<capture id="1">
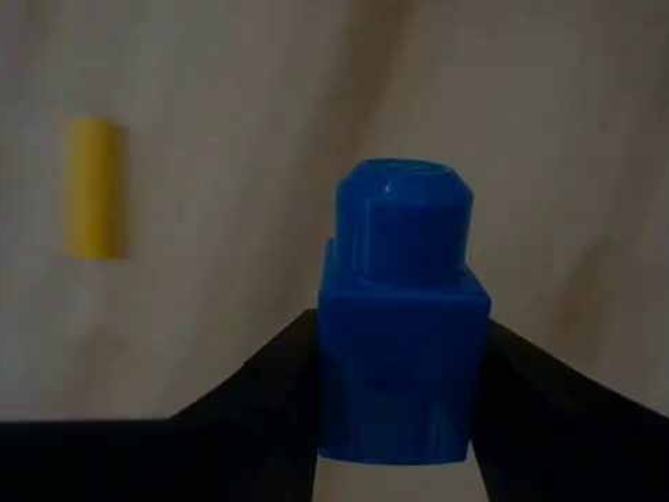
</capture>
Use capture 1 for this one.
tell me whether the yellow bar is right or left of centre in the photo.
left
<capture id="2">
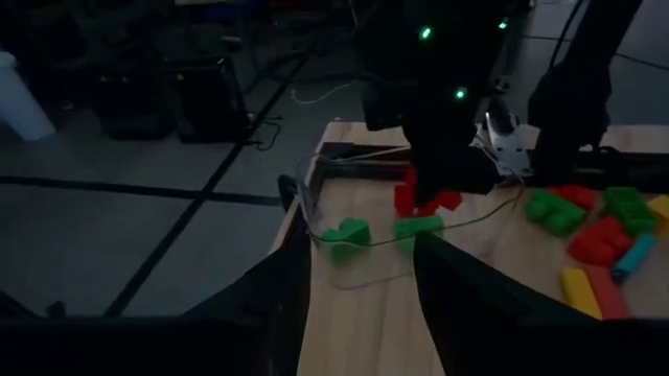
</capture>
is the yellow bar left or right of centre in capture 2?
right
